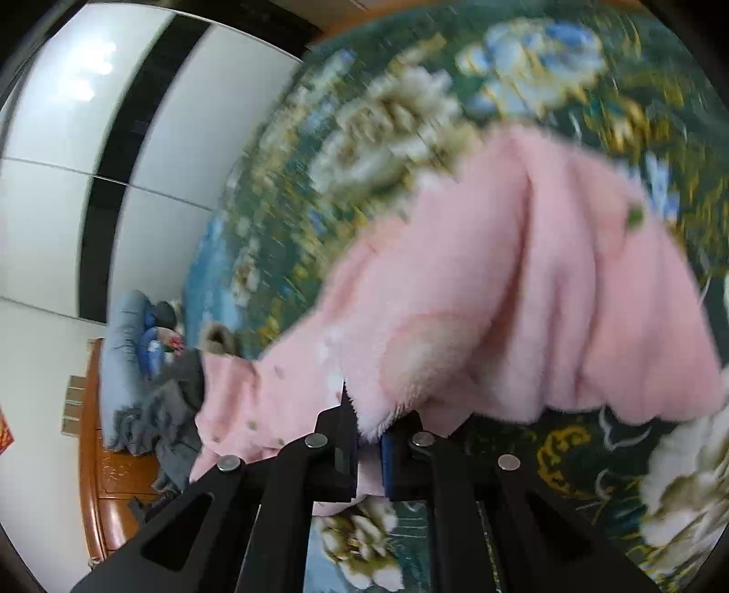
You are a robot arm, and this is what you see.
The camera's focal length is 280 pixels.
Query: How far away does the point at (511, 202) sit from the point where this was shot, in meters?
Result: 0.086m
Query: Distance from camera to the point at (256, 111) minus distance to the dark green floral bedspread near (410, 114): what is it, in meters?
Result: 0.854m
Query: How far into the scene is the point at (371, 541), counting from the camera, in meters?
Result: 0.223m
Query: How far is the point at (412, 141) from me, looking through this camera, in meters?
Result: 0.280m
